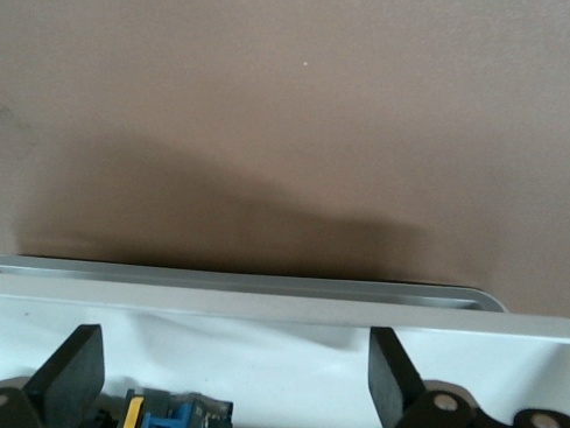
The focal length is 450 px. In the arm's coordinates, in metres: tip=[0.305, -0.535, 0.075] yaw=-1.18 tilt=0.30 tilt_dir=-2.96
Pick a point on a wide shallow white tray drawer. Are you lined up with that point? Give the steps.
Wide shallow white tray drawer: at (239, 334)
Where the gripper would land: (241, 320)
Error right in the picture ~ -0.001 m
Error up in the picture ~ -0.007 m
Picture right, in the arm's axes = (cos(yaw), sin(yaw)) = (cos(-1.18), sin(-1.18)) = (0.381, -0.925)
Picture up, in the arm's axes = (-sin(yaw), cos(yaw)) = (0.925, 0.381)
Move = error right * picture right + error up * picture up = -0.001 * (0.381, -0.925) + (-0.007) * (0.925, 0.381) = (-0.007, -0.002) m
Target = tip + move = (0.305, -0.535) + (-0.007, -0.002) = (0.298, -0.537) m
Distance to move = sqrt((-0.007)**2 + (-0.002)**2) = 0.007 m
Lined up (within 0.02 m)? 0.007 < 0.02, so yes
